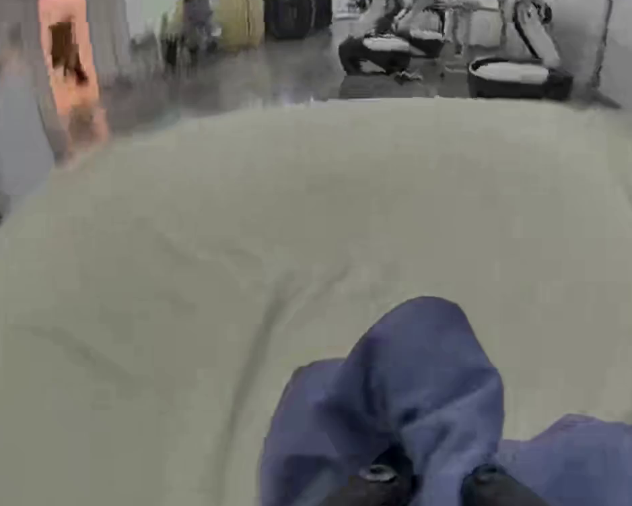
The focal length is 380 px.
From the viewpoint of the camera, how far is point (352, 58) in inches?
134.22

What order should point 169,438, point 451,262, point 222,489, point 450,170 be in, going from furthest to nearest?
1. point 450,170
2. point 451,262
3. point 169,438
4. point 222,489

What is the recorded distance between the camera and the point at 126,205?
0.652m

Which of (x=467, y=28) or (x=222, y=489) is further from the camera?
(x=467, y=28)

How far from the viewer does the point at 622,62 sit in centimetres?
212.4

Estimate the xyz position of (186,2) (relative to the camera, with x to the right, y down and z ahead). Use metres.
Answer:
(-2.285, -3.801, 5.091)

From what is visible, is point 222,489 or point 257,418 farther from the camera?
point 257,418

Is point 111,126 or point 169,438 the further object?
point 111,126

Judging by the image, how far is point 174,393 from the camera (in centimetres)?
30.6

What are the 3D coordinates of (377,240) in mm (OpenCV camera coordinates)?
(70, -14, 432)

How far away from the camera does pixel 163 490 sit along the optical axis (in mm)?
235

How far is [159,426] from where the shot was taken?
0.281 meters

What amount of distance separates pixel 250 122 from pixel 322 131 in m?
0.245

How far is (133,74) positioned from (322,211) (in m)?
7.058

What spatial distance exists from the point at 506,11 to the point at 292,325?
8.726 feet

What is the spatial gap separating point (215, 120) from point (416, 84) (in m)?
2.585

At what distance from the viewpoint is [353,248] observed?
0.429 metres

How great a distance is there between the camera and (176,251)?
48.9cm

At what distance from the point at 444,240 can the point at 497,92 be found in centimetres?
223.6

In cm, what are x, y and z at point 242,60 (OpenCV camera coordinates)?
(-135.7, -307.8, 583.3)

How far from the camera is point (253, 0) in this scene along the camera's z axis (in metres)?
6.533

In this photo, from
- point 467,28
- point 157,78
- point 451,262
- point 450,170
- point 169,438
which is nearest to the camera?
point 169,438

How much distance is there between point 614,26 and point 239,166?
3.329 m
